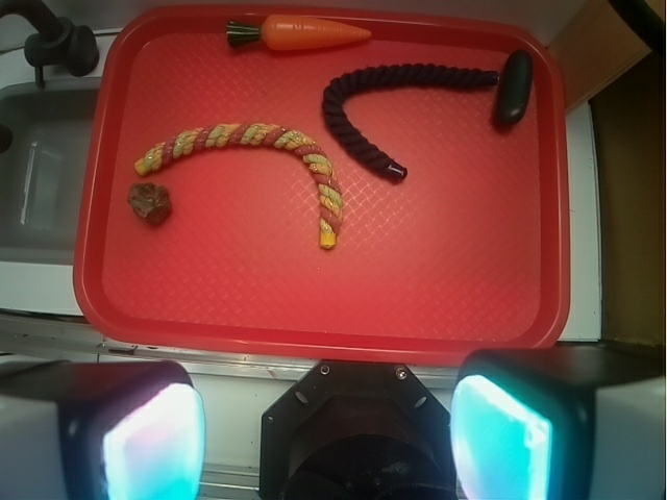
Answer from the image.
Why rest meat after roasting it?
Resting helps the meat keep its juices when it is cut.
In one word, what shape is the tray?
Rectangular
Work out how far the red tray near (313,302) is from the camera's viewpoint. Reply in plain English.
The camera sees the red tray near (313,302) at a depth of 29cm.
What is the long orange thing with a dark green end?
It looks like a carrot.
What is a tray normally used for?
Carrying or holding items
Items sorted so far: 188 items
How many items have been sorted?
So far, 188 items have been sorted.
